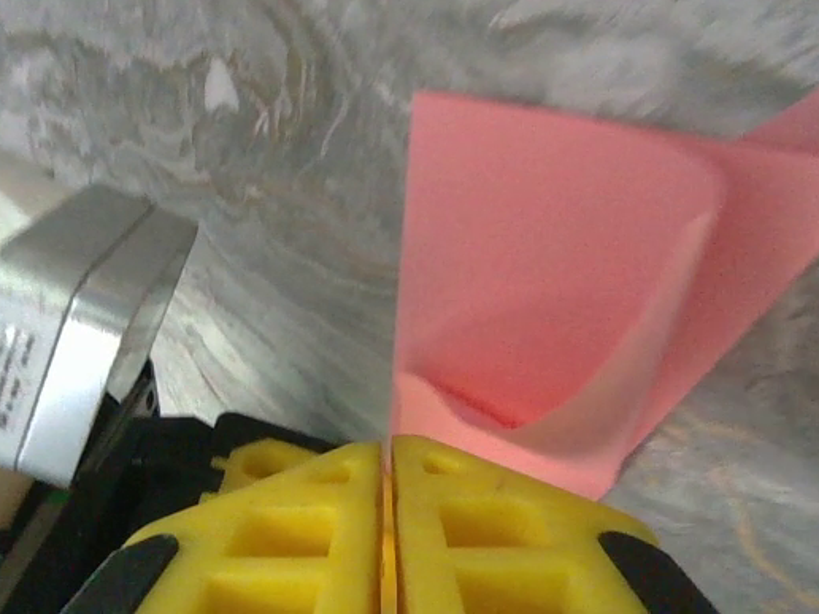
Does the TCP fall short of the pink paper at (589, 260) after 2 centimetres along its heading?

yes

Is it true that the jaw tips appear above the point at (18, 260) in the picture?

no

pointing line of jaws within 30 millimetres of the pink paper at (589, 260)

no

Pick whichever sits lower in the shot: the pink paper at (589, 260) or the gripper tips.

the gripper tips

